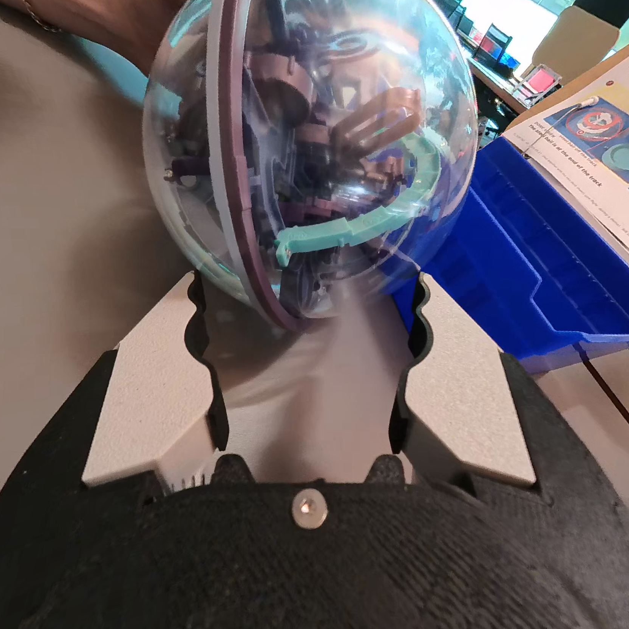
the pale worktop at <43, 247> vs pixel <87, 11> nearer ... the pale worktop at <43, 247>
more remote of the teal track at <358, 231> and the instruction sheet at <595, 152> ... the instruction sheet
depth at pixel <376, 129> ... 94 mm
estimated 3D distance, the teal track at <358, 231> to pixel <55, 244> ... 162 mm
dist pixel <267, 98> to pixel <87, 11> ... 260 mm
further back: pixel <277, 210> or pixel <527, 0> ... pixel <527, 0>
estimated depth of pixel <267, 98> ... 86 mm
pixel <55, 244> z distance from camera ... 155 mm
